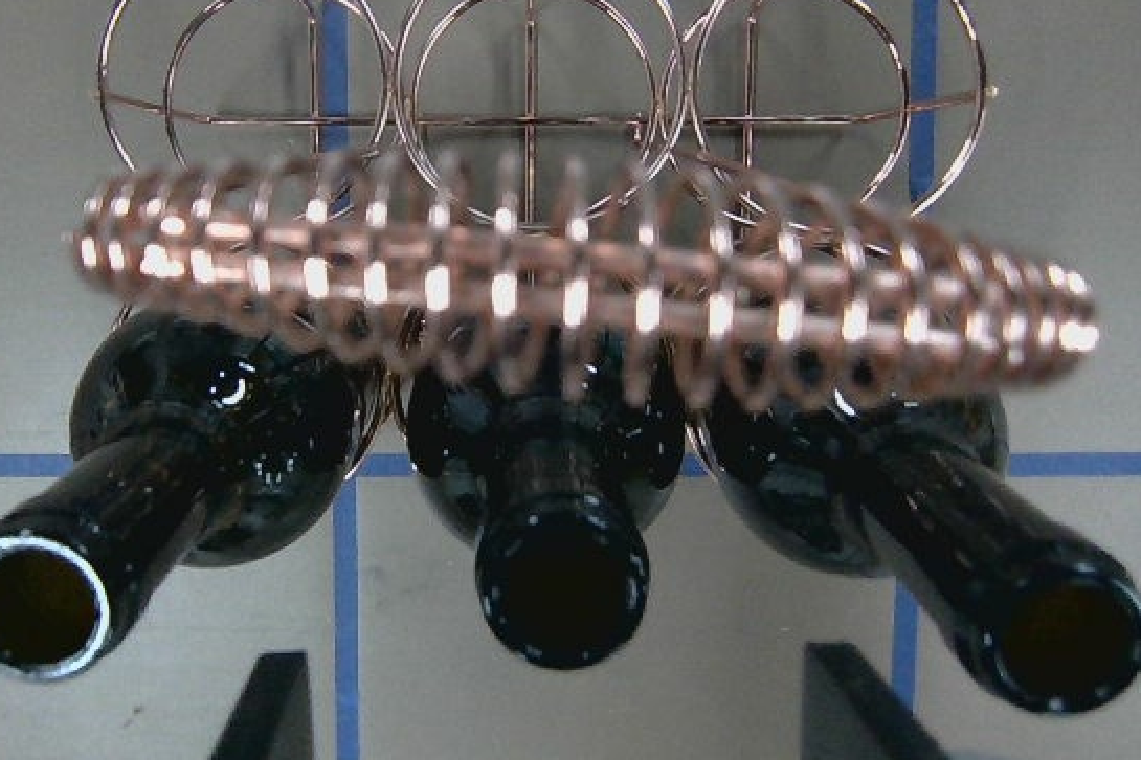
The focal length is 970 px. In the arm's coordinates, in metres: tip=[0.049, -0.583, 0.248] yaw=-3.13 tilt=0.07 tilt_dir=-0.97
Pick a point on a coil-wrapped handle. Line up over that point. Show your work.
Coil-wrapped handle: at (580, 271)
Going straight down, the gripper lands at: (533, 440)
Gap right in the image ≈ 0.007 m
Gap up in the image ≈ 0.068 m
Image right, in the arm's axes = (cos(yaw), sin(yaw)) = (cos(-3.13), sin(-3.13)) = (-1.000, -0.012)
Image up, in the arm's axes = (-sin(yaw), cos(yaw)) = (0.012, -1.000)
Move = gap right · image right + gap up · image up = 0.007 · (-1.000, -0.012) + 0.068 · (0.012, -1.000) = (-0.006, -0.068) m
Goal = tip + move = (0.049, -0.583) + (-0.006, -0.068) = (0.043, -0.651) m
Length of the move = √((-0.006)² + (-0.068)²) = 0.068 m
Lined up before the move (within 0.02 m)? 0.068 ≥ 0.02, so no
